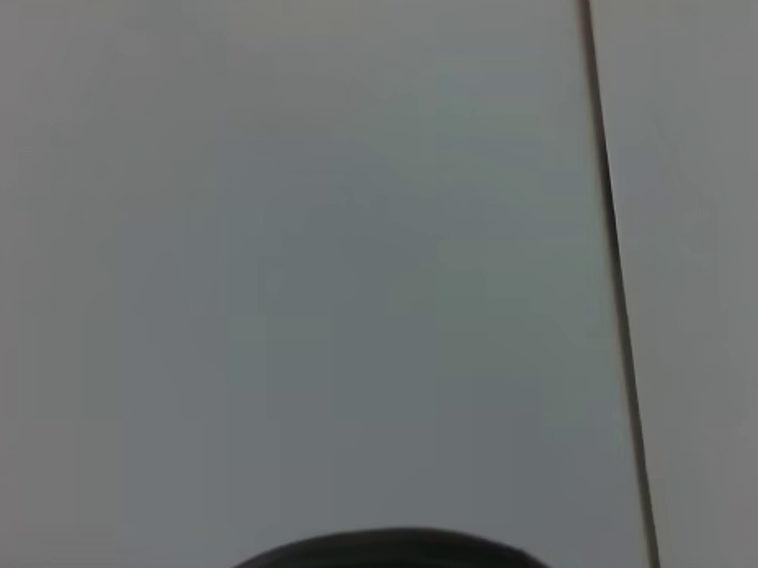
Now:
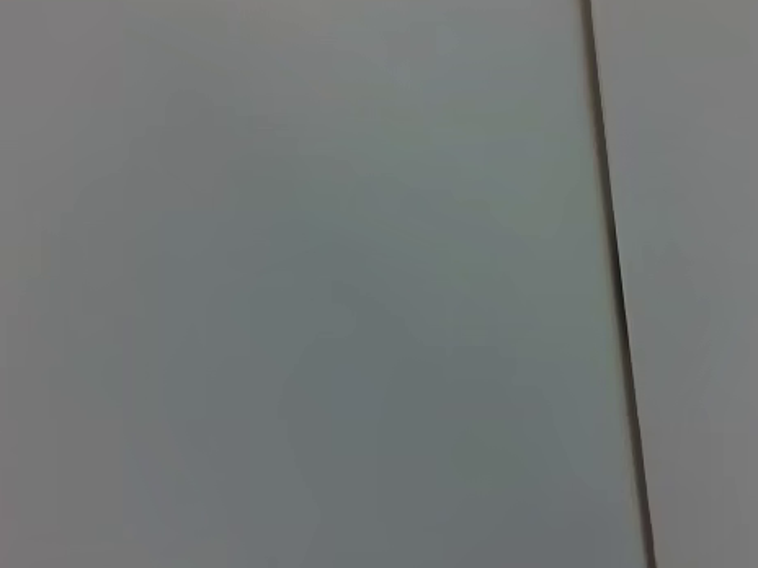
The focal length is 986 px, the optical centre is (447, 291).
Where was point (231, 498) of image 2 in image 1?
[216, 430]
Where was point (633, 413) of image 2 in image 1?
[624, 331]
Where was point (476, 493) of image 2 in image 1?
[465, 418]
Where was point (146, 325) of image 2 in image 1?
[120, 256]
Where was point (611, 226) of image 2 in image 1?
[600, 136]
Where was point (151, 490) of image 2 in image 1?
[134, 425]
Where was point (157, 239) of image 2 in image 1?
[128, 165]
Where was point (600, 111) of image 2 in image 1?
[587, 15]
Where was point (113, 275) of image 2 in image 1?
[84, 204]
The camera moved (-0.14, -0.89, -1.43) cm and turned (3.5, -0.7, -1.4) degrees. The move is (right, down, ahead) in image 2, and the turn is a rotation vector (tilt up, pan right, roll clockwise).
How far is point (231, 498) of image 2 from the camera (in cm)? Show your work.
Match in image 1: (216, 430)
Lens distortion: small
Without the rotation = (216, 430) rotated by (-3.5, 0.7, 1.4) degrees = (222, 486)
Shift in y = 486 - 498 = -12 px
Pixels from centre = 486 - 291 = 195 px
Depth = (focal length × move down - pixels from centre × move ahead) / shift = (986 × (-0.89) - 195 × (-1.43)) / (-12) = (-877.54 - (-278.85)) / (-12) = -598.69 / (-12) = 49.9 cm
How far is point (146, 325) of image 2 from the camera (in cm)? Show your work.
Match in image 1: (120, 256)
Lens distortion: small
Without the rotation = (120, 256) rotated by (-3.5, 0.7, 1.4) degrees = (134, 308)
Shift in y = 308 - 325 = -17 px
Pixels from centre = 308 - 291 = 17 px
Depth = (focal length × move down - pixels from centre × move ahead) / shift = (986 × (-0.89) - 17 × (-1.43)) / (-17) = (-877.54 - (-24.31)) / (-17) = -853.23 / (-17) = 50.2 cm
